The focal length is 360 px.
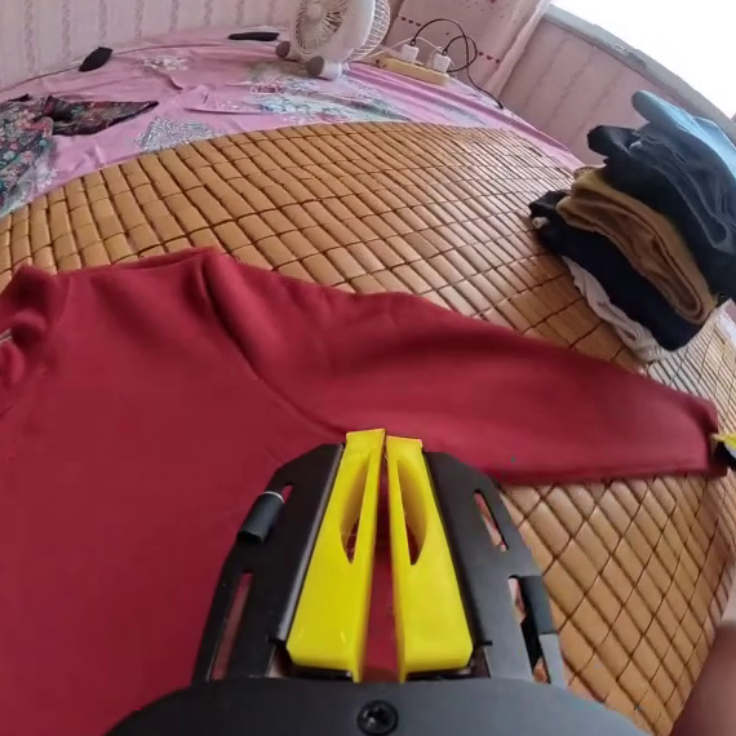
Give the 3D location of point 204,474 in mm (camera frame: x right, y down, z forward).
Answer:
(-102, 62, 205)

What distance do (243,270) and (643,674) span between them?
1.619 feet

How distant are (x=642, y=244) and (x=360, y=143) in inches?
16.58

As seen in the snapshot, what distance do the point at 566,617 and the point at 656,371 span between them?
1.191 feet

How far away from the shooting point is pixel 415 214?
0.43 meters

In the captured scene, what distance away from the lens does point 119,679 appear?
0.12 m

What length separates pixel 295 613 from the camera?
2.38 inches

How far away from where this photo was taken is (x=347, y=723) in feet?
0.12

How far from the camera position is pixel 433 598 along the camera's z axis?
0.209ft

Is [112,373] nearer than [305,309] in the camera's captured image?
Yes

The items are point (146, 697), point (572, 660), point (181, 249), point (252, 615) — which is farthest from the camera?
point (181, 249)

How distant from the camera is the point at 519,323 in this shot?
36.5 centimetres

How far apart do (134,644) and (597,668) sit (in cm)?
32.4

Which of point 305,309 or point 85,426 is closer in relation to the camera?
point 85,426

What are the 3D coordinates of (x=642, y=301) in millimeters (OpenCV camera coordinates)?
(331, -95, 368)

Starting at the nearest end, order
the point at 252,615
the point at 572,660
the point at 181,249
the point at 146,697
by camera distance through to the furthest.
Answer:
the point at 252,615
the point at 146,697
the point at 572,660
the point at 181,249

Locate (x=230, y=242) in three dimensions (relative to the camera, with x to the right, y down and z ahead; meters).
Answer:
(-0.132, -0.124, 0.334)

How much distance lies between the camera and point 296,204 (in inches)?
15.31

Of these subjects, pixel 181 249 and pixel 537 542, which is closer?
pixel 537 542

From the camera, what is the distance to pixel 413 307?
301mm

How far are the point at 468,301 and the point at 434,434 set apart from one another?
172 millimetres

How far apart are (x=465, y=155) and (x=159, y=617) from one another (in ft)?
2.44

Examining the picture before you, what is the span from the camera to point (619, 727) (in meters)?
0.03
